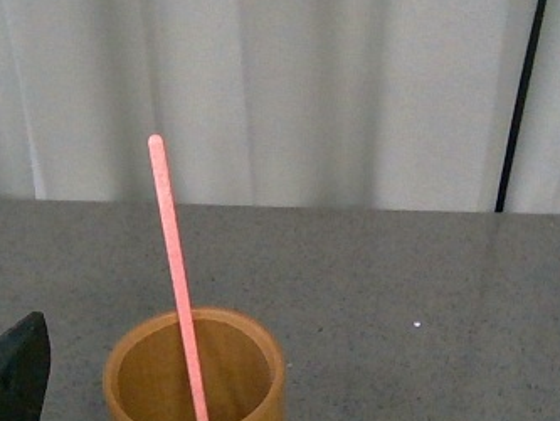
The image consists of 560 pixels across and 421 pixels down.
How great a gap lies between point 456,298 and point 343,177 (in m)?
0.185

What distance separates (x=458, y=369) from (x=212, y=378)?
207 mm

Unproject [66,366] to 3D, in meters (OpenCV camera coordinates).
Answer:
(-0.153, 0.111, 0.477)

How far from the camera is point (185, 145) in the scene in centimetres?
63.4

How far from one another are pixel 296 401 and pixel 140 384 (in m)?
0.158

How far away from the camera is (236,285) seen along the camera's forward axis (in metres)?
0.554

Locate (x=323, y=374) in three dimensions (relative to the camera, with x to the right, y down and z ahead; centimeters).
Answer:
(3.0, 11.4, 47.3)

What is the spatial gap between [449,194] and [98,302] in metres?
0.340

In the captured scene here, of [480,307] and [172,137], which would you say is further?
[172,137]

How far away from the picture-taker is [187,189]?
0.661 m

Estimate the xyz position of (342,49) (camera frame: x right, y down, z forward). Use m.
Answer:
(0.056, -0.146, 0.603)

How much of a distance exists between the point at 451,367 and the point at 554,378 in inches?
2.75

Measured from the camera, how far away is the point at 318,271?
0.571 meters

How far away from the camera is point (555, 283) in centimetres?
56.2

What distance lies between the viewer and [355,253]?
1.951 feet

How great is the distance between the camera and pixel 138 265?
0.577 meters

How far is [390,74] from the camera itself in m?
0.589

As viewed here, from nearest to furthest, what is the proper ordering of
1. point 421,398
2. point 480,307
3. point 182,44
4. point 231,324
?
1. point 231,324
2. point 421,398
3. point 480,307
4. point 182,44

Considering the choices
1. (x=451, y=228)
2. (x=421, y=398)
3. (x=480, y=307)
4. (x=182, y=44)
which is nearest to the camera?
(x=421, y=398)

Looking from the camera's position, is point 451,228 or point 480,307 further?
point 451,228

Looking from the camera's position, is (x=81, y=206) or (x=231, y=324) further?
(x=81, y=206)

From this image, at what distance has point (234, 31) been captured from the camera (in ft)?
1.820

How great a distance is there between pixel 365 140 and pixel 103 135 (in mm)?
251
